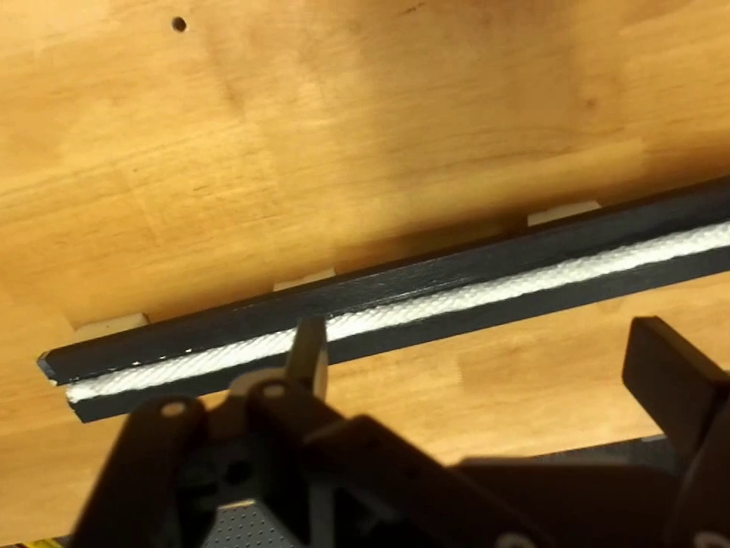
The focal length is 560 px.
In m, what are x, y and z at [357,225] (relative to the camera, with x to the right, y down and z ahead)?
(-0.006, -0.038, 0.437)

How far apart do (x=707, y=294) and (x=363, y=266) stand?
29.0cm

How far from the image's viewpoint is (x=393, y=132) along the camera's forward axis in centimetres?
40.3

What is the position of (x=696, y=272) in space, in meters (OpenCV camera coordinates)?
(0.231, -0.001, 0.384)

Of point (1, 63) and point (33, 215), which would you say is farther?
point (33, 215)

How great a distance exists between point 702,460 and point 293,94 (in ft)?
1.172

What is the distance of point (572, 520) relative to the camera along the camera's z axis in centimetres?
8.3

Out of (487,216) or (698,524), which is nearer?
(698,524)

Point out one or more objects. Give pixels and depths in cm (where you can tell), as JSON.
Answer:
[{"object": "rope", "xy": [556, 275]}, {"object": "metallic tube", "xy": [419, 284], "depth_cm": 39.5}]

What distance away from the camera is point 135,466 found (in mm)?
92

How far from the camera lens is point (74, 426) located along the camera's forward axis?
54.2 centimetres

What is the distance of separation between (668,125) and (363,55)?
0.225 m

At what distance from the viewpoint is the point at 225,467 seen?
112 millimetres

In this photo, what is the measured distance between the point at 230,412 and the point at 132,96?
0.345 m

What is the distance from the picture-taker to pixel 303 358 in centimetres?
13.1

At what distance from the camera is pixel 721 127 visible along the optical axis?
1.308 feet

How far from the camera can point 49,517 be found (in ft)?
1.994
